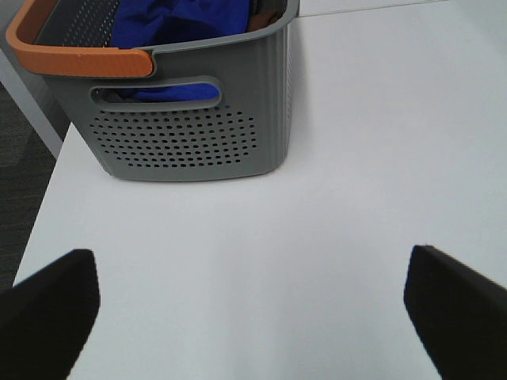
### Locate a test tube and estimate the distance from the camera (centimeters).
not in this picture

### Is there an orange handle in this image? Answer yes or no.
yes

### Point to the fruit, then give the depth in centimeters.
not in the image

